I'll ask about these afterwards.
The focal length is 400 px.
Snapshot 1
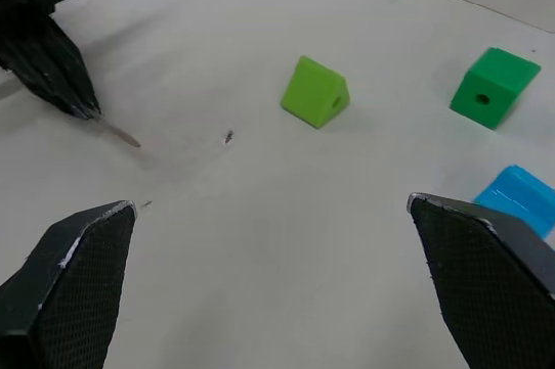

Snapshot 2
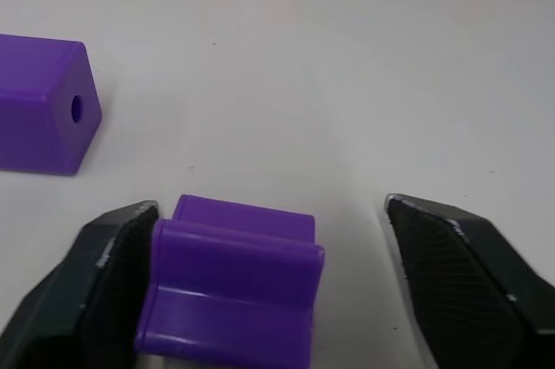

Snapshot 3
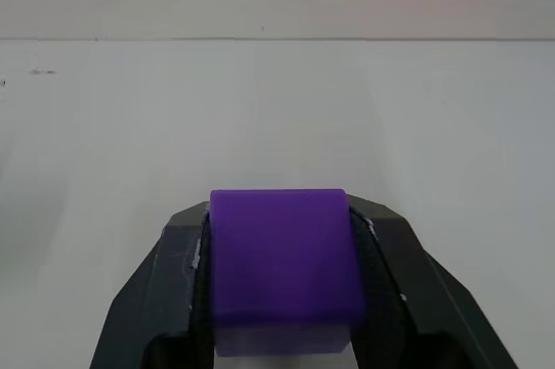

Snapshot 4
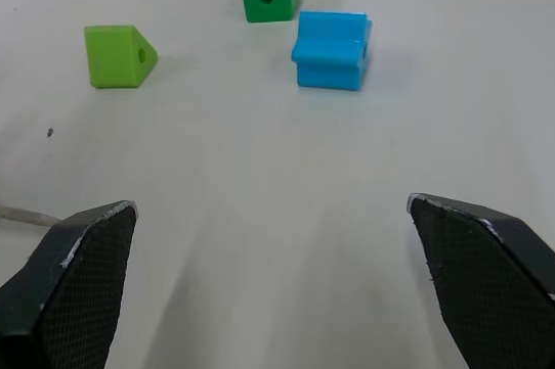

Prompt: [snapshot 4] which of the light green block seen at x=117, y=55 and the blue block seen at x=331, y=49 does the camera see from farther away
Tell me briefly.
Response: Farther: the light green block

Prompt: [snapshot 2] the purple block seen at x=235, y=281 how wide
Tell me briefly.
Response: 31mm or so.

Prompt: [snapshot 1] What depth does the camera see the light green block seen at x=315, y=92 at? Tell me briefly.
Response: Close to 224mm.

